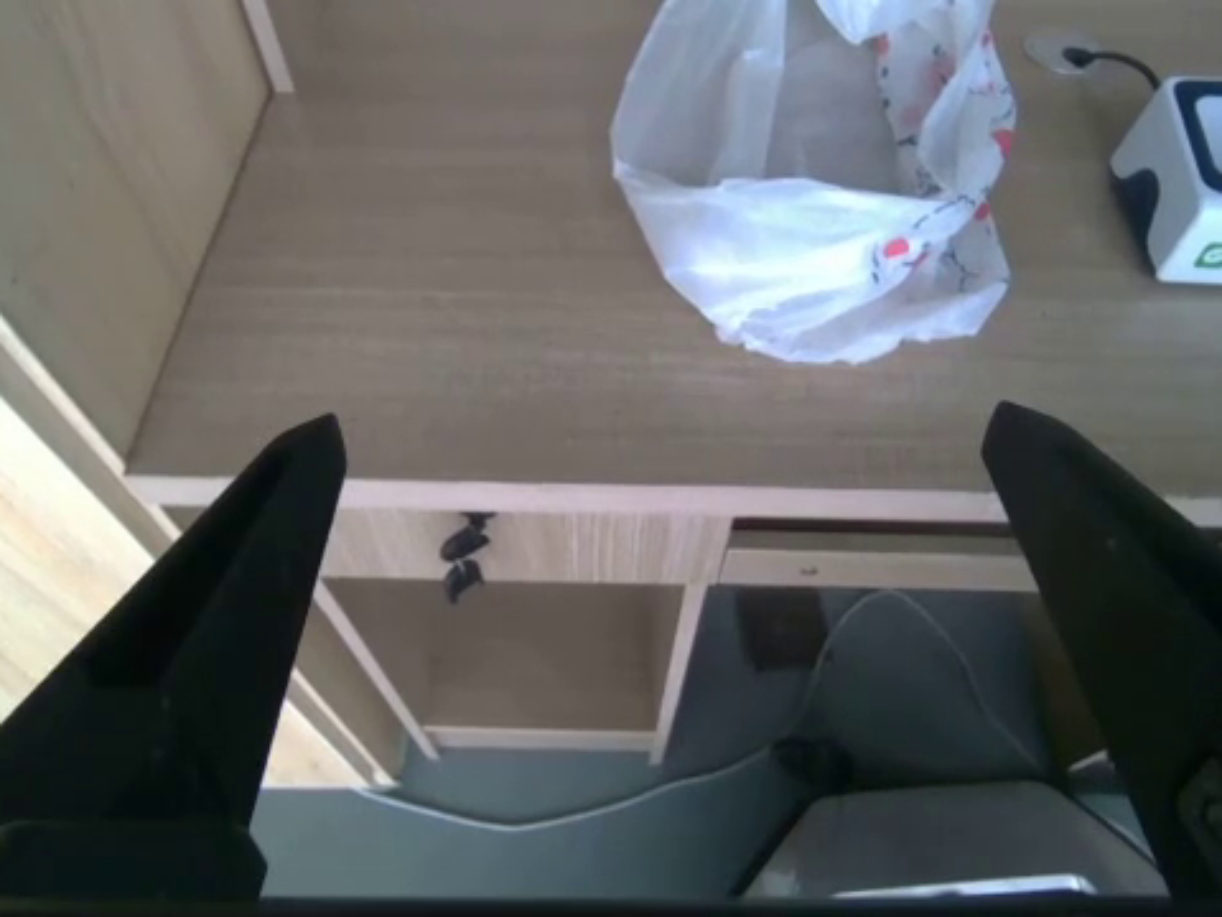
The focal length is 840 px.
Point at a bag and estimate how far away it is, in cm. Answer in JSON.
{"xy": [813, 126], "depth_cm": 57.2}
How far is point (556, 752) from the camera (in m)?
1.058
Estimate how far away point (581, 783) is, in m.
1.036
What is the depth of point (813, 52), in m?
0.597
